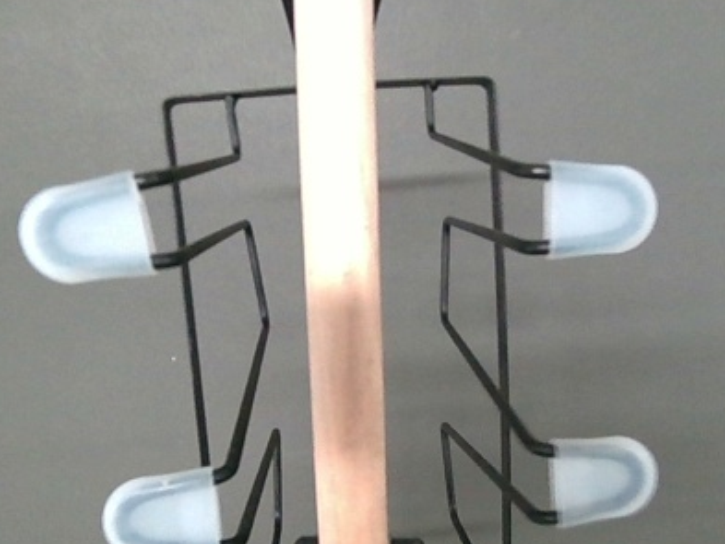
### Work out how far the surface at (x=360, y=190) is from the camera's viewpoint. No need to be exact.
0.13 m

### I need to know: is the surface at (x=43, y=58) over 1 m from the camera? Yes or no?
no

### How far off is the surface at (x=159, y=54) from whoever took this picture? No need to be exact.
0.47 m

